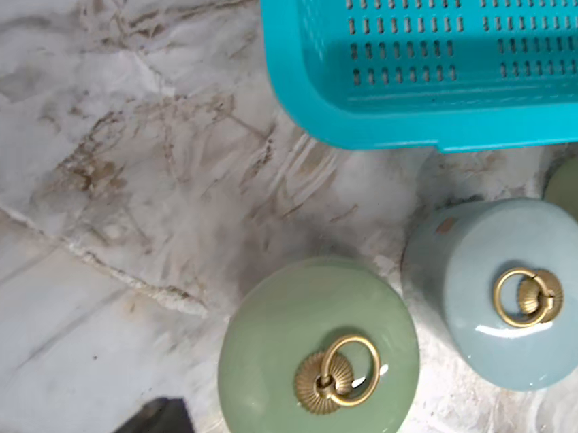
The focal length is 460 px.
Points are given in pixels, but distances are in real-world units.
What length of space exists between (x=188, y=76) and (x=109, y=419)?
0.171 metres

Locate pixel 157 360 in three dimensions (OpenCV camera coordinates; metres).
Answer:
(-0.063, 0.068, 0.277)

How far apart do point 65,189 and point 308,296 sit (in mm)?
154

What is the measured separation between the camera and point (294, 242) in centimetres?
27.6

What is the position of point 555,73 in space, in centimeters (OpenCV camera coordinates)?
(17.7, -8.9, 26.7)

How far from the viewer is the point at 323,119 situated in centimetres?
16.8

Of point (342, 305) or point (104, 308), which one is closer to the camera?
point (342, 305)

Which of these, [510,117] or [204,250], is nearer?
[510,117]

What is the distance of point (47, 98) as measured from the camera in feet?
0.904

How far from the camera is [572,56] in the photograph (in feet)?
0.874

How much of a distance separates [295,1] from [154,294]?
169mm

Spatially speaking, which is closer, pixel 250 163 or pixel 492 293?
pixel 492 293

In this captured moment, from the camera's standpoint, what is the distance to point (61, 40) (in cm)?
27.5

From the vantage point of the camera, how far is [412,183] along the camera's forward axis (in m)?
0.275

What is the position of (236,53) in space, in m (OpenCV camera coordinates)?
(-0.028, -0.089, 0.274)

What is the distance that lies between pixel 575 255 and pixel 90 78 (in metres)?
0.262

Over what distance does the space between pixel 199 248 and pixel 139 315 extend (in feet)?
0.139

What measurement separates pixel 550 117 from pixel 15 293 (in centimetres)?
26.9

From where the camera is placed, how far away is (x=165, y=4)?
0.274m

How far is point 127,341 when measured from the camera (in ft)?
0.910

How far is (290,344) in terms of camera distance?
186 mm
